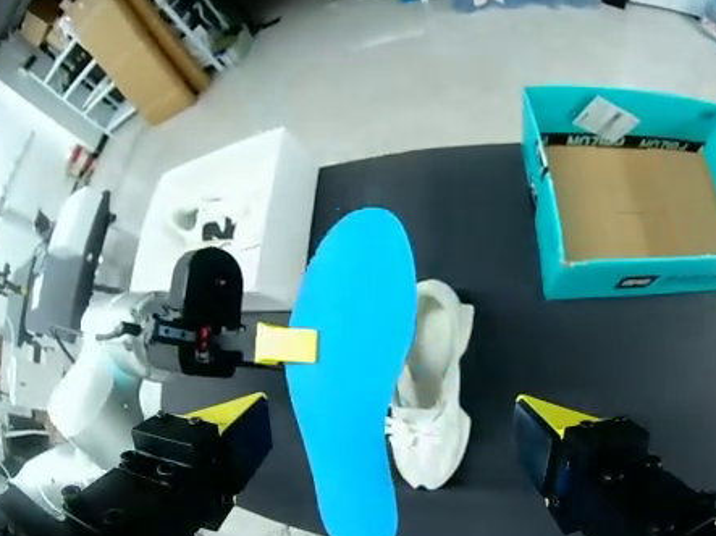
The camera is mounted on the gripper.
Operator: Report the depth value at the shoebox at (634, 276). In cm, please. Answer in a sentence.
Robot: The shoebox at (634, 276) appears at a camera distance of 32.4 centimetres.
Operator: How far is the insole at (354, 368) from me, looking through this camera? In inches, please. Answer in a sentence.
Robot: The insole at (354, 368) appears at a camera distance of 8.1 inches.
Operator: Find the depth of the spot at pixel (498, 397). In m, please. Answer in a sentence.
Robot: The spot at pixel (498, 397) lies at roughly 0.432 metres from the camera.
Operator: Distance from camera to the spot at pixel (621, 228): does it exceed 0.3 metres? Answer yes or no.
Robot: Yes.
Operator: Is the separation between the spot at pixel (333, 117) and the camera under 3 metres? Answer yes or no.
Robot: Yes.
